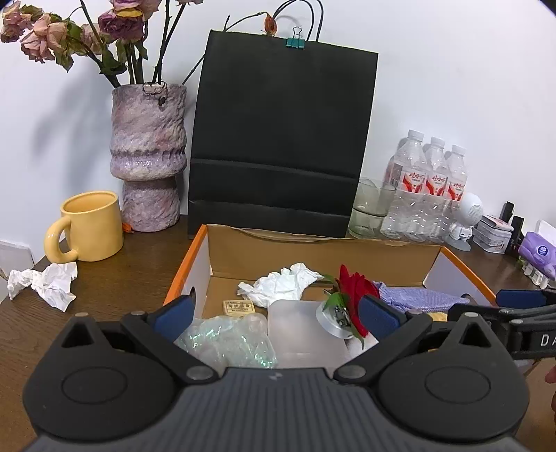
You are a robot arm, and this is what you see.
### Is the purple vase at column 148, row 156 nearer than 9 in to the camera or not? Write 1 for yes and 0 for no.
0

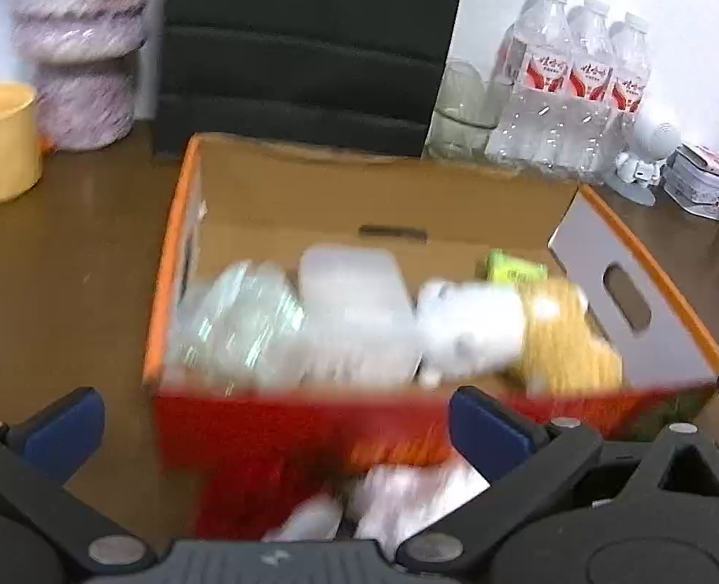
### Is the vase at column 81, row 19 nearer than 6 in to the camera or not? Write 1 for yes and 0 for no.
0

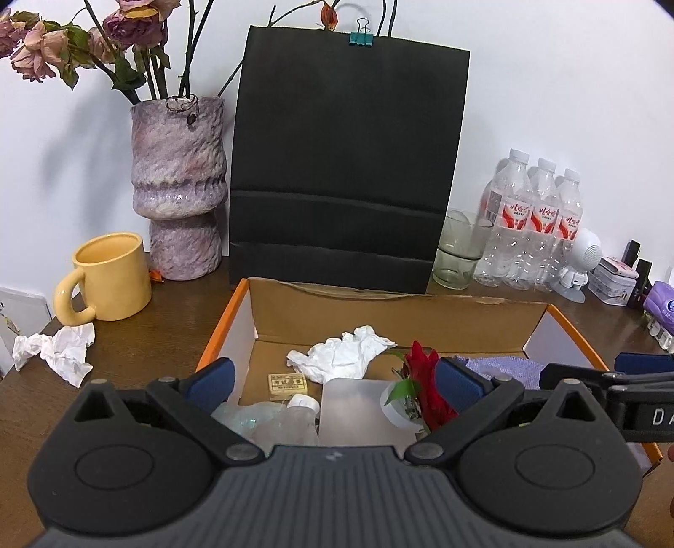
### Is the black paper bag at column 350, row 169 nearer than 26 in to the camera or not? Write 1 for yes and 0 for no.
1

